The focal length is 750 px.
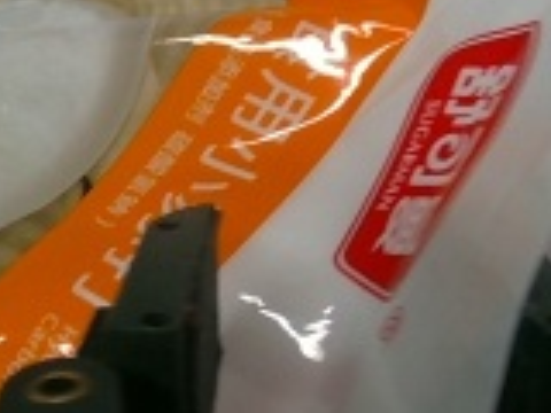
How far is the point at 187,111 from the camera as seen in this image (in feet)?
0.496

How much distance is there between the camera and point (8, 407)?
0.066m

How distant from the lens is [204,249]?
3.60 inches

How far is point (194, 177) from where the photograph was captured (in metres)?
0.138

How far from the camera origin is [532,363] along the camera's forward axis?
7.5 centimetres

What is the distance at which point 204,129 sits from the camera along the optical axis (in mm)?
145

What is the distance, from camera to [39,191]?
0.163 metres

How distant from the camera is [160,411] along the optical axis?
74 millimetres

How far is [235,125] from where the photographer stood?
14.2 centimetres
